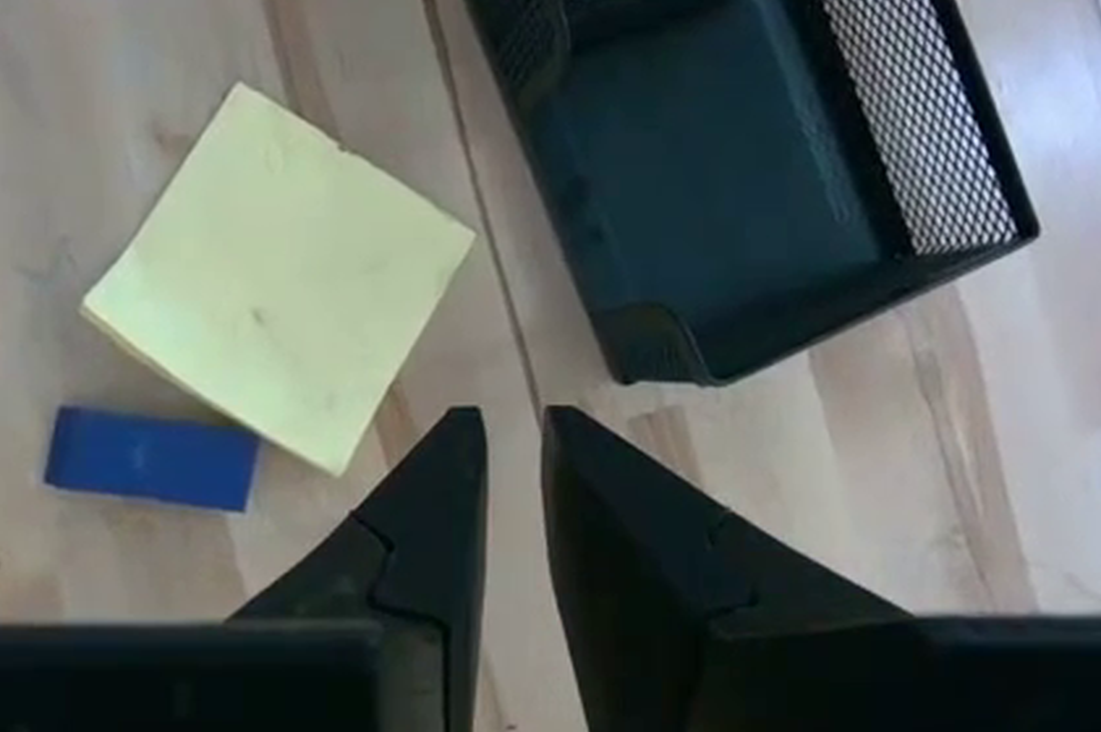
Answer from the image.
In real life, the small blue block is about 49 millimeters long.
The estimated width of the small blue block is 20 millimeters.
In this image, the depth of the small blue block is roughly 210 millimeters.
